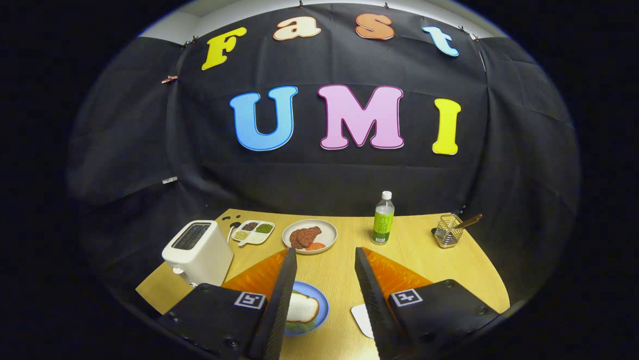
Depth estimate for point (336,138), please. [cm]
around 70.9 cm
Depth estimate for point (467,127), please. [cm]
around 62.2 cm
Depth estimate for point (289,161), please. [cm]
around 77.5 cm
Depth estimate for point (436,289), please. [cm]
around 6.0 cm
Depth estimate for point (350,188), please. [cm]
around 77.2 cm
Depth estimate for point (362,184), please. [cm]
around 76.1 cm
